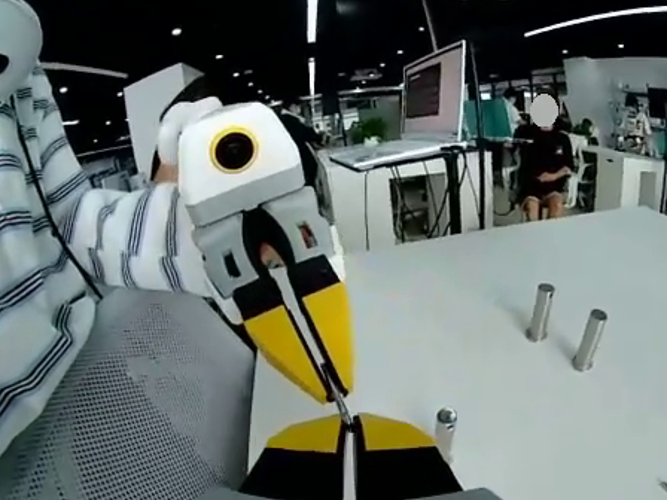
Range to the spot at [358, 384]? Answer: 28.8 cm
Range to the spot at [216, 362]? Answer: 30.1 cm
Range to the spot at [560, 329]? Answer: 29.5 cm
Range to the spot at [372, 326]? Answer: 37.6 cm
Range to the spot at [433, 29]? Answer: 66.3 cm
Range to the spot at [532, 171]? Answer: 186.1 cm
